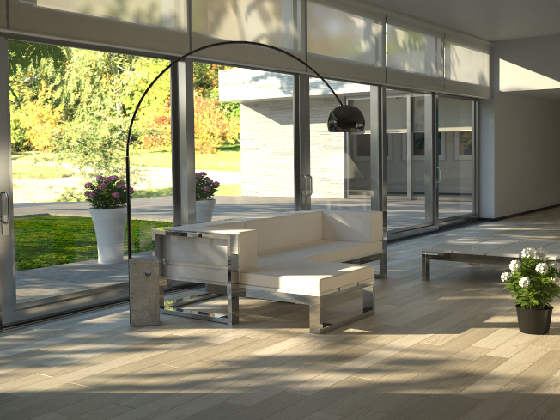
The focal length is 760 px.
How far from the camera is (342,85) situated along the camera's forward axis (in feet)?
29.6

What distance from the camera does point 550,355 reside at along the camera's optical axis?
454 cm

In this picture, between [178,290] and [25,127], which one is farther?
[178,290]

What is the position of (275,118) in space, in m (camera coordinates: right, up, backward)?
(-0.05, 0.95, -7.94)

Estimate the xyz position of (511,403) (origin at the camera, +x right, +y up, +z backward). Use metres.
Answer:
(1.11, -0.93, -3.69)

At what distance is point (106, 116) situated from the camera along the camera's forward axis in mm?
6157

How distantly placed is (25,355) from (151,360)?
0.82 m

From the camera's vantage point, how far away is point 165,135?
265 inches

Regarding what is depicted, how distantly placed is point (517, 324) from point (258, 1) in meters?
4.05

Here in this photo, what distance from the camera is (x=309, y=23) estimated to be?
8.29 m

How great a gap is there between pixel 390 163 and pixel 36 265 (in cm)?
581

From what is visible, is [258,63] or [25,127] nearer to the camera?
[25,127]

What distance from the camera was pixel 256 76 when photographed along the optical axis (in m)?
7.65

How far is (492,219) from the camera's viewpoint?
515 inches

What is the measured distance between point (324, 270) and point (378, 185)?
4515 millimetres

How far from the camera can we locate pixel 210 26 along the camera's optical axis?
694 cm

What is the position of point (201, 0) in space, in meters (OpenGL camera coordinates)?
(-0.71, 1.89, -6.82)

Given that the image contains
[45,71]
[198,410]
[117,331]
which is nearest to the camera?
[198,410]

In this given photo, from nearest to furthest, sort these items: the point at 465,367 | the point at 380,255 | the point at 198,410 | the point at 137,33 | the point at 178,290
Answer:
the point at 198,410
the point at 465,367
the point at 137,33
the point at 178,290
the point at 380,255

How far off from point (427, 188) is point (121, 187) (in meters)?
6.10

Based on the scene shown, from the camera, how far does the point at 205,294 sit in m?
6.43

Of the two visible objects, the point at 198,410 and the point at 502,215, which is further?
the point at 502,215

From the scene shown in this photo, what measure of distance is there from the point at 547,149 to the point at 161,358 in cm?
1273
